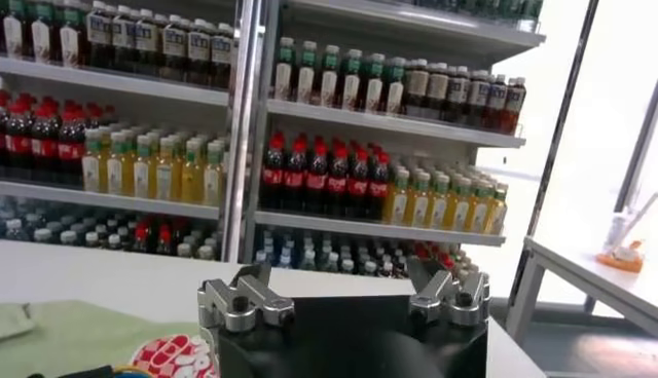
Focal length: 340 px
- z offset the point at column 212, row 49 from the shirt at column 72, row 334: 68 cm
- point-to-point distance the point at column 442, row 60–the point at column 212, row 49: 89 cm
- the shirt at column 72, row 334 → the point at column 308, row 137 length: 112 cm
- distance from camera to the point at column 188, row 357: 34 cm
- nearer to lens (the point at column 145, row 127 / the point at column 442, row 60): the point at column 145, row 127
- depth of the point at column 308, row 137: 140 cm
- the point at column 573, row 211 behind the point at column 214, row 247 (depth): 74 cm
